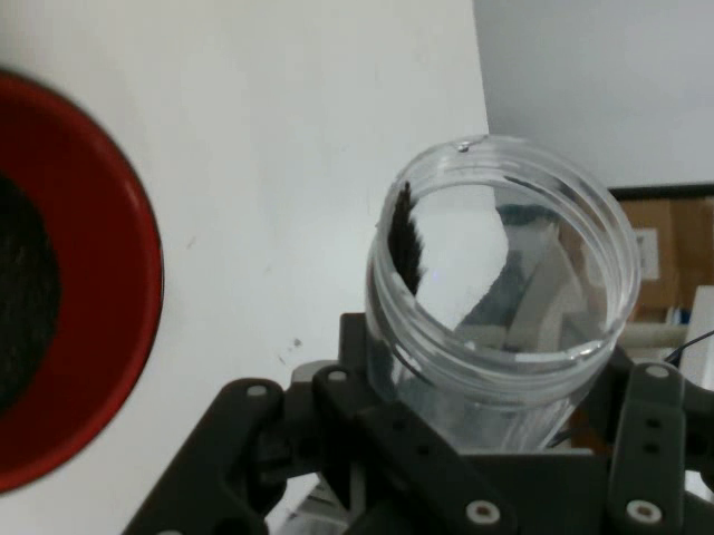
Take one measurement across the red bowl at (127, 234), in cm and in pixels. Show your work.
True span ≈ 13.8 cm
Edge pixels: (81, 109), (81, 450)
Span in pixels = 450 − 109 = 341 px
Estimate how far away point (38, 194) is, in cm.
30.1
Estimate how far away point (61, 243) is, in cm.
31.2
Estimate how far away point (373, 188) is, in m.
0.566
